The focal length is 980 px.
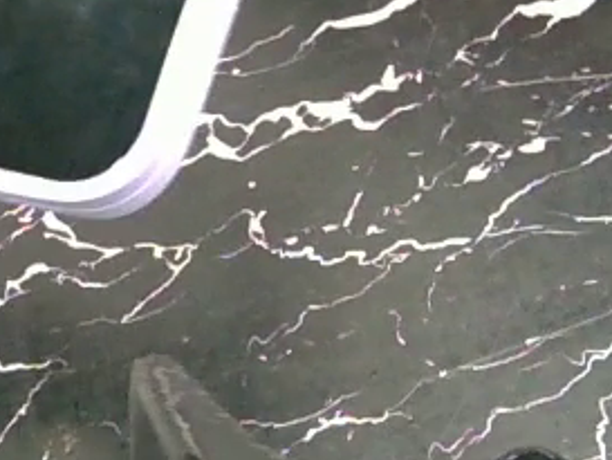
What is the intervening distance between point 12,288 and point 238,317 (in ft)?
0.311

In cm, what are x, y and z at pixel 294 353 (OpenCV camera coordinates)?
(-0.5, 4.3, 34.5)

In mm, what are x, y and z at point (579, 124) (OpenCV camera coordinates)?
(93, -37, 381)

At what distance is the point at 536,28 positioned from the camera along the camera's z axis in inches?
16.11

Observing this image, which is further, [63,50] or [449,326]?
[449,326]

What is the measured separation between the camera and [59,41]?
0.508 ft

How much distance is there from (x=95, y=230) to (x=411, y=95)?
13.4 centimetres

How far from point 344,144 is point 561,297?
0.099 metres

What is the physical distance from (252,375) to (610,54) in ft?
0.587

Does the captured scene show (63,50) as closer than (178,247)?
Yes

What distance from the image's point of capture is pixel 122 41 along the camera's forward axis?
15.1cm

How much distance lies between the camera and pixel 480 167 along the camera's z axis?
1.236 feet

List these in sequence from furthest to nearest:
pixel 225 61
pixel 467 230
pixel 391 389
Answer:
pixel 225 61 > pixel 467 230 > pixel 391 389

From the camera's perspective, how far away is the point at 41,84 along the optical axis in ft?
0.501

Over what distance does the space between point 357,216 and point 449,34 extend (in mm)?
92

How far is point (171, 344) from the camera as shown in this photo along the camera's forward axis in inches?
13.92

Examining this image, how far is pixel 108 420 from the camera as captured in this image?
13.37 inches

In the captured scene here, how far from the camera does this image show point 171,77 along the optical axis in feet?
0.481

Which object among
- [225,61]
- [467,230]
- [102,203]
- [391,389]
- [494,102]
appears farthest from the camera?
[225,61]

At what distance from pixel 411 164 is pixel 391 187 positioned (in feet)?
0.040

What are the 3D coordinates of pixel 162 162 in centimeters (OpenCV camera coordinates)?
(-2.2, -1.0, 14.7)

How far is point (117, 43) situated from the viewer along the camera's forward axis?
151mm

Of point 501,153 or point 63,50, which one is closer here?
point 63,50
